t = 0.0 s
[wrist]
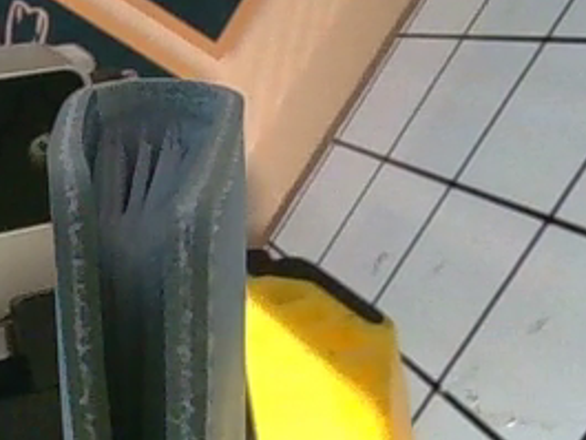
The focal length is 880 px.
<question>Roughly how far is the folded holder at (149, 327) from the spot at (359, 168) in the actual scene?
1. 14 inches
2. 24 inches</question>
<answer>2. 24 inches</answer>
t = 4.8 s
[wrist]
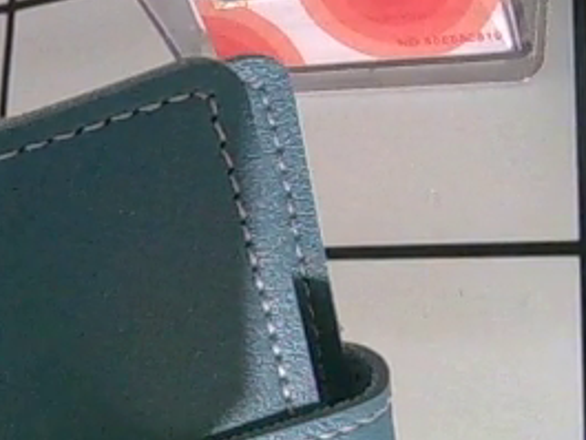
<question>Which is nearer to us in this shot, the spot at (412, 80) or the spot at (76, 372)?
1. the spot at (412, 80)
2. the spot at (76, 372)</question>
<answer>2. the spot at (76, 372)</answer>
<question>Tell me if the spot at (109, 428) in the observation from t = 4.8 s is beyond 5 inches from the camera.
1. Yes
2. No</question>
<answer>2. No</answer>
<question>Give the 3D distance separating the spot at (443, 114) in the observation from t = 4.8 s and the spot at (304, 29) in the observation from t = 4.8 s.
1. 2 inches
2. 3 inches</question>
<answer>1. 2 inches</answer>
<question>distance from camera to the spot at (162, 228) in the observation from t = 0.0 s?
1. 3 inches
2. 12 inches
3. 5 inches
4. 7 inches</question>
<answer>1. 3 inches</answer>
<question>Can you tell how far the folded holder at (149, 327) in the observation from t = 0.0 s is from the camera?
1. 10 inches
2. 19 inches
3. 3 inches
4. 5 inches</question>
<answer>3. 3 inches</answer>
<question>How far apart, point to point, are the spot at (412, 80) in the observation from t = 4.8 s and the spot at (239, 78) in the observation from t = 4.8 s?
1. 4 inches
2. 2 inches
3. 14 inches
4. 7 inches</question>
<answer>4. 7 inches</answer>
